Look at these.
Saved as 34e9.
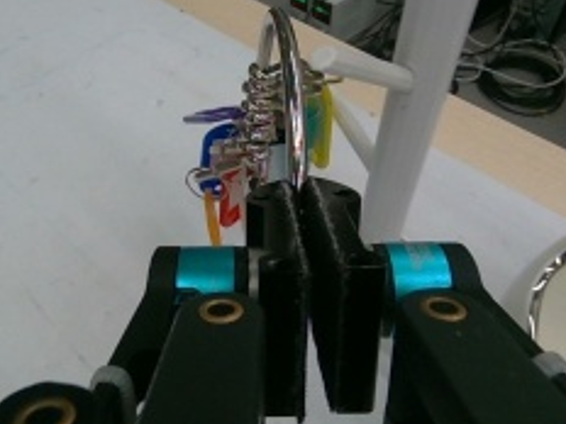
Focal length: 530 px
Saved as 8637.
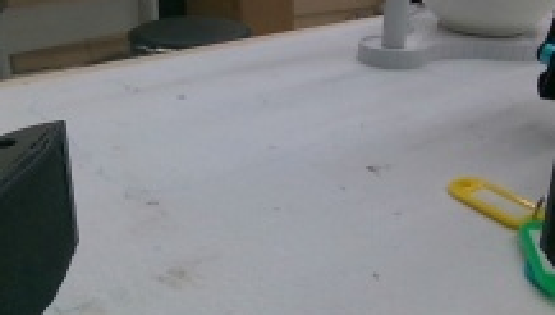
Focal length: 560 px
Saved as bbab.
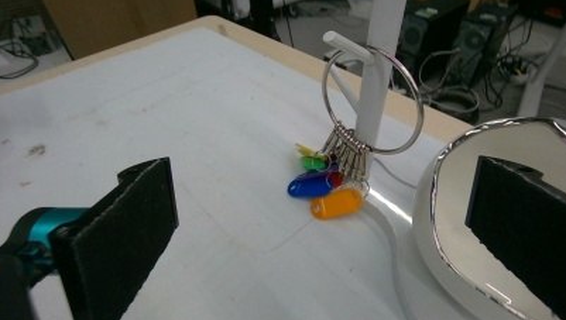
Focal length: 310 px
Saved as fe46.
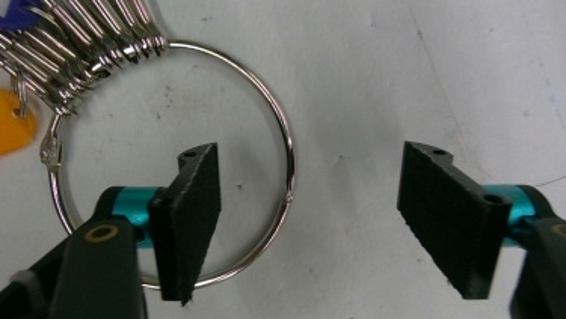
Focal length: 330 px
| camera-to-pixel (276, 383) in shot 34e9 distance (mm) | 83 |
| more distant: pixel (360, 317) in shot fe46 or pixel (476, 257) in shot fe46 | pixel (360, 317) in shot fe46 |
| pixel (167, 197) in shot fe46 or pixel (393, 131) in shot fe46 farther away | pixel (393, 131) in shot fe46 |
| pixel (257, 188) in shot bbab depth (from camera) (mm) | 303 |
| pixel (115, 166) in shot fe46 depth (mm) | 112 |
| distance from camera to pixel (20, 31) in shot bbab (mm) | 1673 |
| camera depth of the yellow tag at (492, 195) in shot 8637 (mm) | 281 |
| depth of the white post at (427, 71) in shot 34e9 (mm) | 168 |
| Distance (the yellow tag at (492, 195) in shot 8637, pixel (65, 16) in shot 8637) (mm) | 1797 |
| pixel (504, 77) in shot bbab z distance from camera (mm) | 1646 |
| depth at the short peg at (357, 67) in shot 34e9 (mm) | 142 |
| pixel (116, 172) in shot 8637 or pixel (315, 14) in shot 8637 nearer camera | pixel (116, 172) in shot 8637 |
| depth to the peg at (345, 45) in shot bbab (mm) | 176 |
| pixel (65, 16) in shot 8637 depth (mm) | 1804 |
